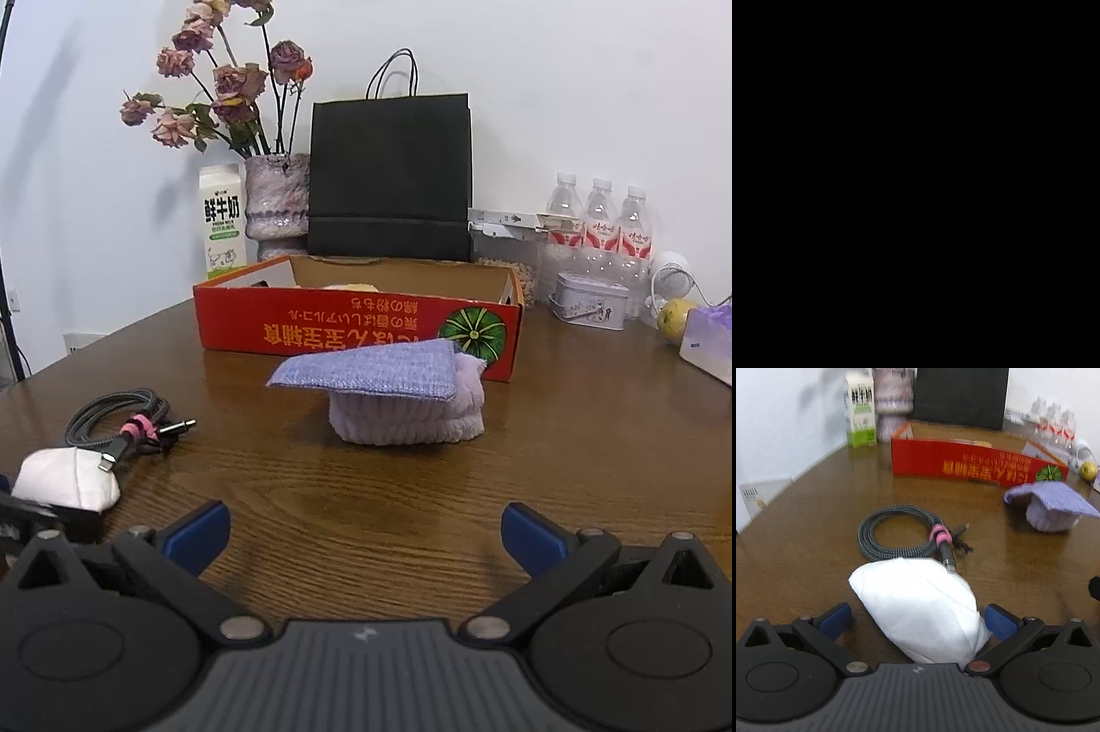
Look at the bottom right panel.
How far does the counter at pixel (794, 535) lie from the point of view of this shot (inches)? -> 9.1
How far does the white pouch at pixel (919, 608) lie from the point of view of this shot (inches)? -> 5.3
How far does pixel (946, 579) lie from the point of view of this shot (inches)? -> 6.1
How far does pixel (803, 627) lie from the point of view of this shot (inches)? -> 3.2
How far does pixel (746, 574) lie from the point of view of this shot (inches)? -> 7.0
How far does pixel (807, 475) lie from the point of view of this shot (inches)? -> 15.1
